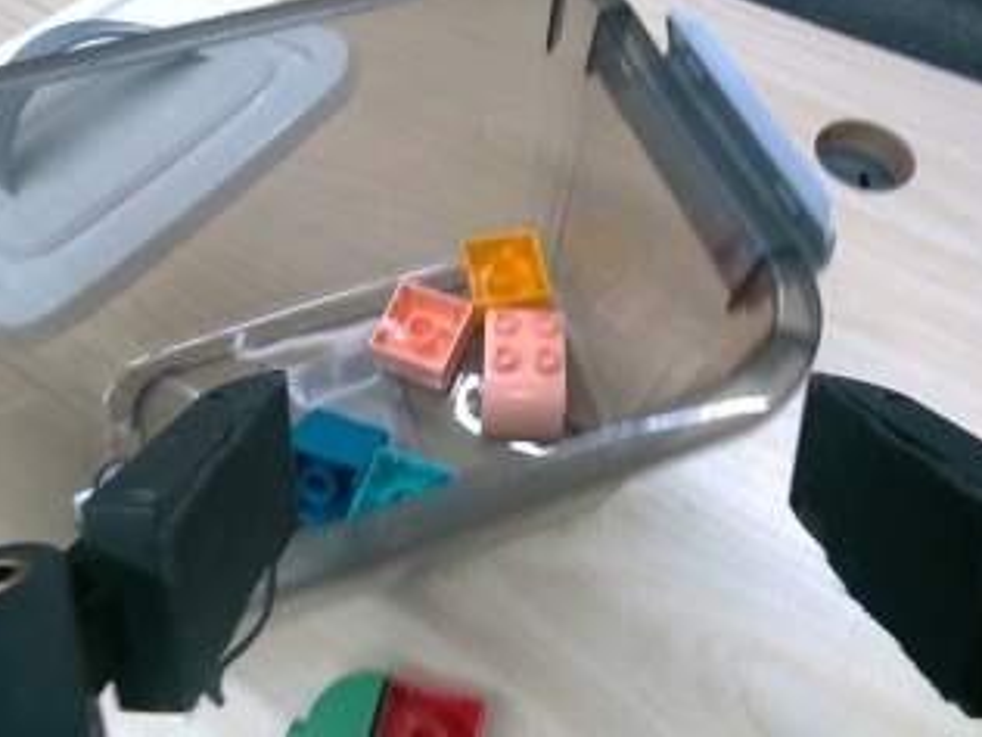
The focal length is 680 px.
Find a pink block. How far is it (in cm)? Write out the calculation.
Location: (523, 387)
Opposite edges: (523, 309), (523, 436)
Apparent size = 436 - 309 = 127 px
Real size ≈ 5.1 cm
Depth = focal length * real size / apparent size = 680 * 5.1 / 127 = 27.3 cm
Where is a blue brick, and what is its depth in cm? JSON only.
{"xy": [405, 474], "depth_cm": 24.7}
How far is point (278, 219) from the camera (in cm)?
26.9
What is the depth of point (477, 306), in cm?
27.6
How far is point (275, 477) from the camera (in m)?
0.088
